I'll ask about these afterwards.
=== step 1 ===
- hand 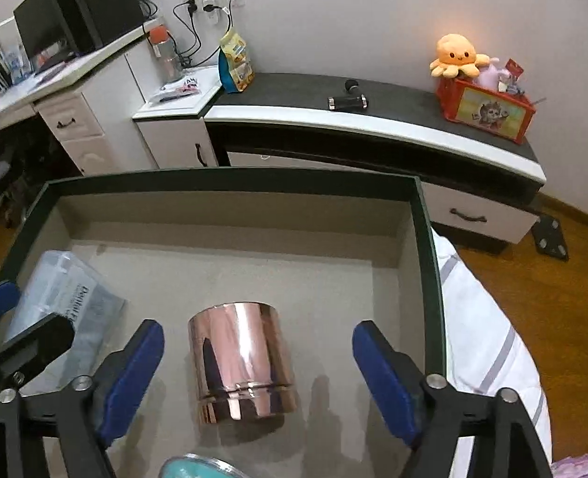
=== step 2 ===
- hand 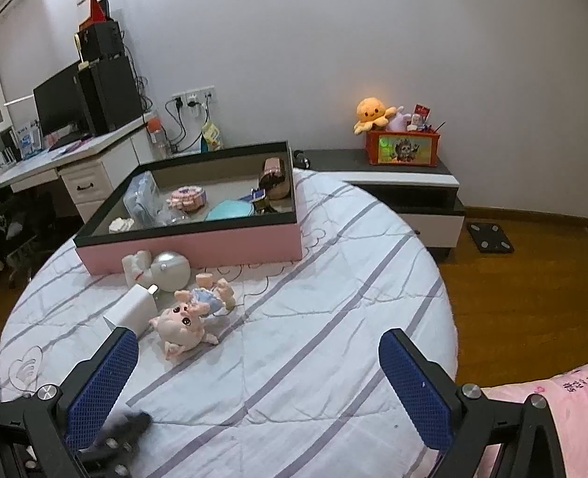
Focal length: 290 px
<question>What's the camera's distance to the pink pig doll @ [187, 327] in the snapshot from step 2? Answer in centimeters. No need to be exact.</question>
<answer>22 cm.</answer>
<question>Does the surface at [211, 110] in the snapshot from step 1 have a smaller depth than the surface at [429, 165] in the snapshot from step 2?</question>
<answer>Yep.</answer>
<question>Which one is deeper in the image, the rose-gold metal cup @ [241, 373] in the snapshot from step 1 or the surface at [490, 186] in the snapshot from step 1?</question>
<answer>The surface at [490, 186] in the snapshot from step 1.</answer>
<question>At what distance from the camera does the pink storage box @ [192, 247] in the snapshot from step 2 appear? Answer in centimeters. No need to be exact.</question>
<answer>30 cm.</answer>
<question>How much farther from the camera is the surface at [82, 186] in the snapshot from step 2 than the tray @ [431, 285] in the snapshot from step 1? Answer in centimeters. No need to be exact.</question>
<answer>93 cm.</answer>
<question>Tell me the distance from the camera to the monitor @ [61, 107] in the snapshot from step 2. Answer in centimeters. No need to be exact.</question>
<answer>116 cm.</answer>
